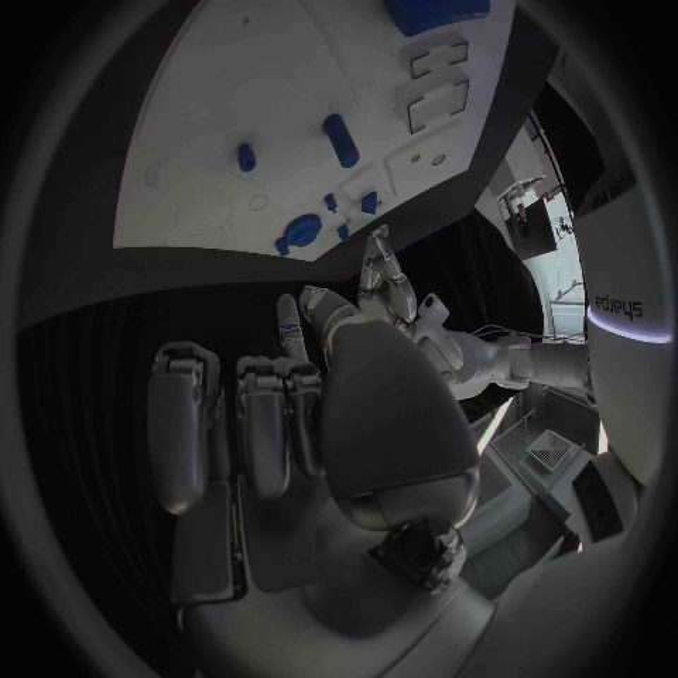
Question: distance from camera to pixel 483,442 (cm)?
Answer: About 132.3 cm.

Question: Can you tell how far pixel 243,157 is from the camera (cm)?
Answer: Maybe 10.3 cm.

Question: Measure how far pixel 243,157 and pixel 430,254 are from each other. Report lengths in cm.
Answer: Just about 136.0 cm.

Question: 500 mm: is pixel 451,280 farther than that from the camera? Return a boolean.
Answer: true

